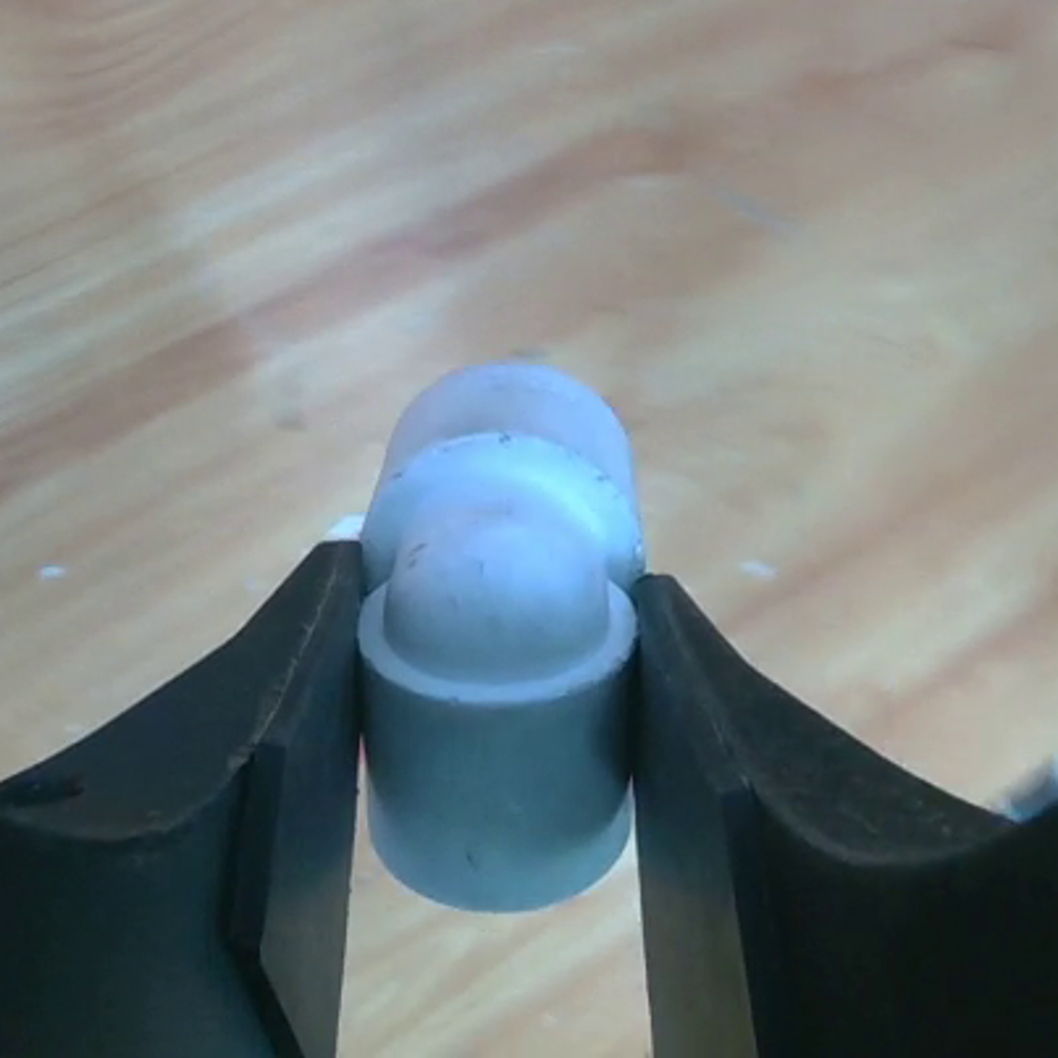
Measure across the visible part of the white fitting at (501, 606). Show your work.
Real size ≈ 6.9 cm
Edge pixels: (494, 910), (508, 367)
Size in the image = √((508 - 494)² + (910 - 367)²) = 543 px
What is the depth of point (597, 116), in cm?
28.4
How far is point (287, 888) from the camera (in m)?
0.086
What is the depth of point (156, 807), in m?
0.069
